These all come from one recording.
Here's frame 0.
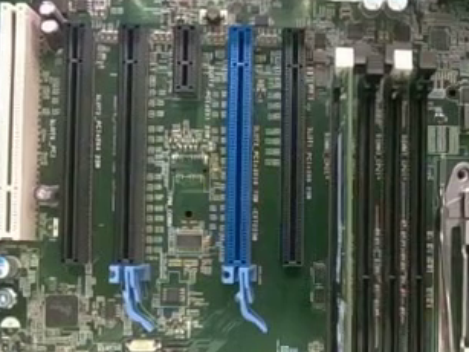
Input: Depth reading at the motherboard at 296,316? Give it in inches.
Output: 9
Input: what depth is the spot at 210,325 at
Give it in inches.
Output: 9
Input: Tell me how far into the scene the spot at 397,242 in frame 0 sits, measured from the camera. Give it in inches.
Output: 9
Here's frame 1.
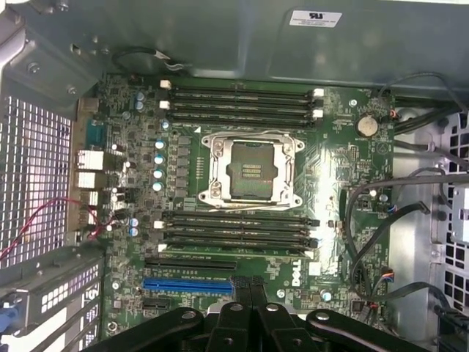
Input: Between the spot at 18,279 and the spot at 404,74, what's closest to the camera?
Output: spot at 18,279
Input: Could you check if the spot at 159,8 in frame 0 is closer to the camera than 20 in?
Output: Yes
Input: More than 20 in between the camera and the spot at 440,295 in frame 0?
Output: No
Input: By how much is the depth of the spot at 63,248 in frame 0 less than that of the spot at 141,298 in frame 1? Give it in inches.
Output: 2
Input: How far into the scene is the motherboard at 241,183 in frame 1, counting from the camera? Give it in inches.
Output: 11
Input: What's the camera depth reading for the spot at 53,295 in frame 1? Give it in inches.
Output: 8
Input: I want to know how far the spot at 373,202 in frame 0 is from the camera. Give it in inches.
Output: 9
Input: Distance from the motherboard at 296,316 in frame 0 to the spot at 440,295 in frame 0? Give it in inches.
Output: 2
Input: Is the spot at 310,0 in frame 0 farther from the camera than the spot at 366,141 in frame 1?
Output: No
